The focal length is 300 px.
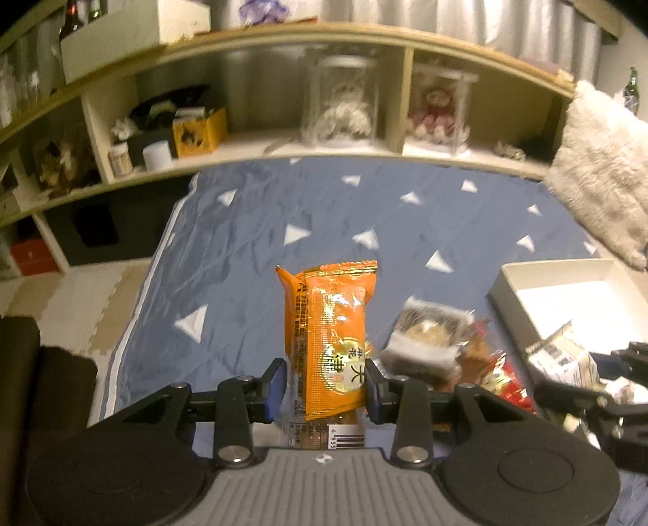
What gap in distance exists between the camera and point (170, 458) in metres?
0.054

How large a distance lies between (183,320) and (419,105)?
0.678 m

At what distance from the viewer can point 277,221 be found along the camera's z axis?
41.9 cm

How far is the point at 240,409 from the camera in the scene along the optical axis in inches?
3.12

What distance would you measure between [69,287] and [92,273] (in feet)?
0.310

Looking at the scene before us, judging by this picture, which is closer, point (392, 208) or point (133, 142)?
point (392, 208)

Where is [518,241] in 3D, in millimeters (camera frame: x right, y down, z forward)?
(335, -91, 434)

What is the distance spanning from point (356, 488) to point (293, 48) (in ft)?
2.954

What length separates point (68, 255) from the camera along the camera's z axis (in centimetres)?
70.8

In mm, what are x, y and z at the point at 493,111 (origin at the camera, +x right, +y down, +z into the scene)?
(531, -570, 701)

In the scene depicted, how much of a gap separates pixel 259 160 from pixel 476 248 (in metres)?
0.440

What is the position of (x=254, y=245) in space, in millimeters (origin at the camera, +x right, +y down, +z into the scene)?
(-89, -63, 383)

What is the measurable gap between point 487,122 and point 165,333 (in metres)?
0.996

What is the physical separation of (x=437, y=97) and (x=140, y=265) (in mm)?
889

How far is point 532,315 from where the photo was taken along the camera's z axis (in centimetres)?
33.8

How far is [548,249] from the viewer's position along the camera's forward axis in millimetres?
424

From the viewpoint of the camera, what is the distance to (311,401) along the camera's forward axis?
12.3 centimetres

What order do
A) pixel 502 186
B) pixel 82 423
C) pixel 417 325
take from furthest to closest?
pixel 502 186 > pixel 82 423 > pixel 417 325

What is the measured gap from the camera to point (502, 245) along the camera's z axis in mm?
425

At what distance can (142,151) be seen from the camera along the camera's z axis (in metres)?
0.566

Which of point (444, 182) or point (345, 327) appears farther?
point (444, 182)

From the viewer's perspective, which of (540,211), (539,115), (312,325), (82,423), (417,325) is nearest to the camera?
(312,325)

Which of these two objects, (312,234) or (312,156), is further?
(312,156)
